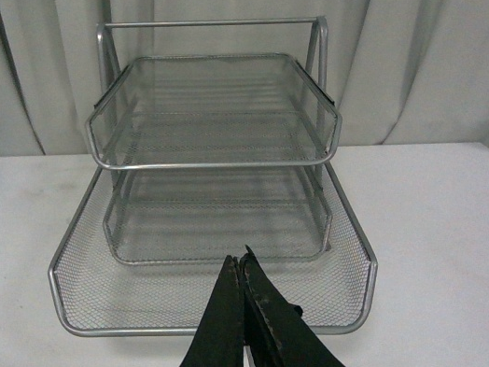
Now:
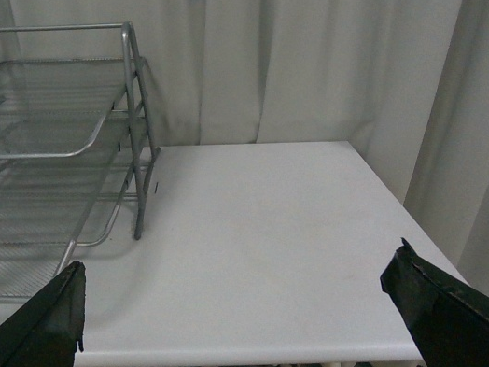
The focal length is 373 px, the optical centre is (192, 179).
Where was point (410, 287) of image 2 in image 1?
on the gripper
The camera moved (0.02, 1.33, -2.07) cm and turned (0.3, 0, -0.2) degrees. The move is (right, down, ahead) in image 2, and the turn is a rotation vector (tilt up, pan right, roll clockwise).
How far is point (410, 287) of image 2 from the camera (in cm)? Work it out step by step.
In image 1: it moves with the camera, so can't triangulate
Depth by eye: about 9.1 cm
